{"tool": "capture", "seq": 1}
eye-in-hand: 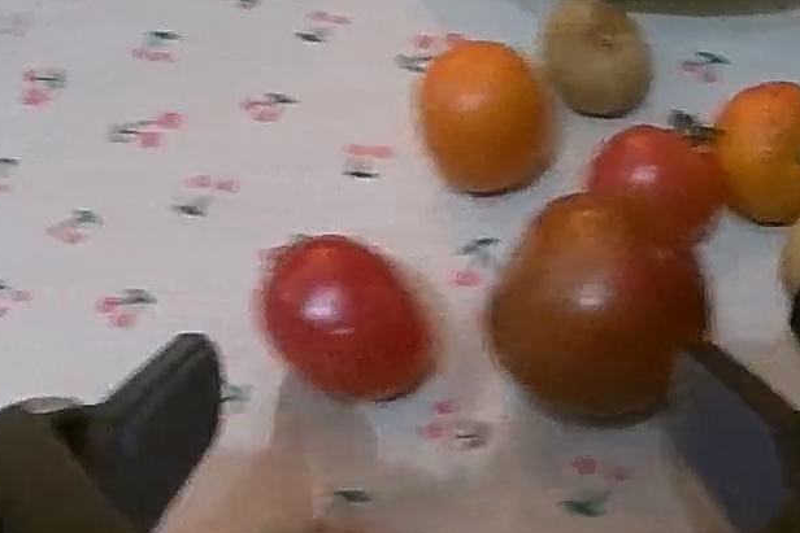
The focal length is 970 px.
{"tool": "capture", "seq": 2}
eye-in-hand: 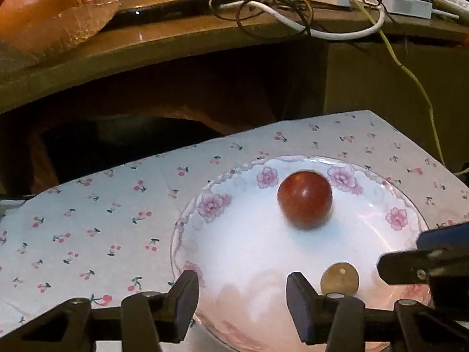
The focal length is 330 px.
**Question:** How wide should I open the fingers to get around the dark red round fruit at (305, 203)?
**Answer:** 4.1 centimeters

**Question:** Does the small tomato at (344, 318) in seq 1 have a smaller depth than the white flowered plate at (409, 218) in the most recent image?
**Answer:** yes

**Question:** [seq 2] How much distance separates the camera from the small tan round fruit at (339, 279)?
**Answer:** 18.8 centimeters

